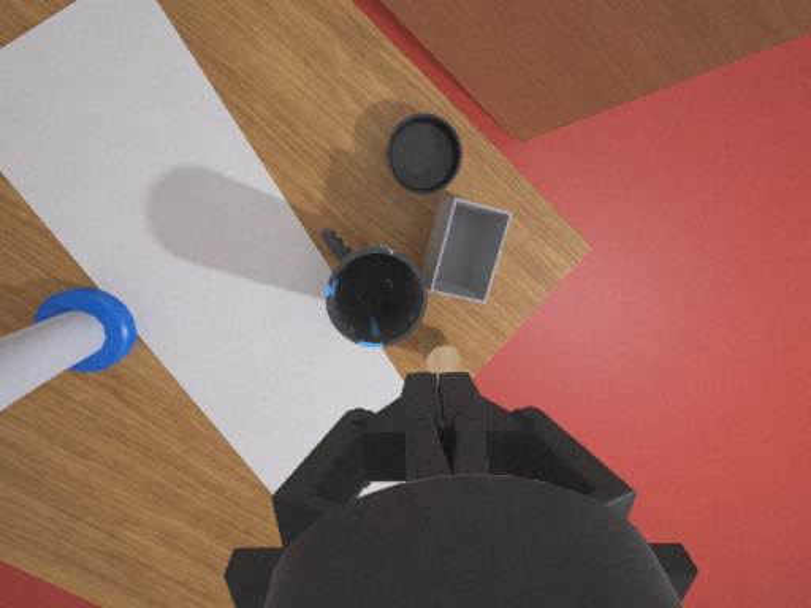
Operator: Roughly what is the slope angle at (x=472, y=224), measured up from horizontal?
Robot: 0 degrees.
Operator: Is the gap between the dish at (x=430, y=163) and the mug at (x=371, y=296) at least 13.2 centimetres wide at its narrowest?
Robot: No.
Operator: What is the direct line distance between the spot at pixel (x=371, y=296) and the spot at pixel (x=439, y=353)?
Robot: 10.4 centimetres.
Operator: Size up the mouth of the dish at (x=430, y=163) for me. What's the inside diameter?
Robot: 7.3 centimetres.
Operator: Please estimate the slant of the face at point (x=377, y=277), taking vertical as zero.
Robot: 90 degrees.
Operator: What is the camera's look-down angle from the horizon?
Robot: 75 degrees.
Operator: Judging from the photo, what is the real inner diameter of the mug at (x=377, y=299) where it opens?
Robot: 8.3 centimetres.
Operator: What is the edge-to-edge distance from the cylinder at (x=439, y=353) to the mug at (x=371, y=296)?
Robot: 4.4 centimetres.
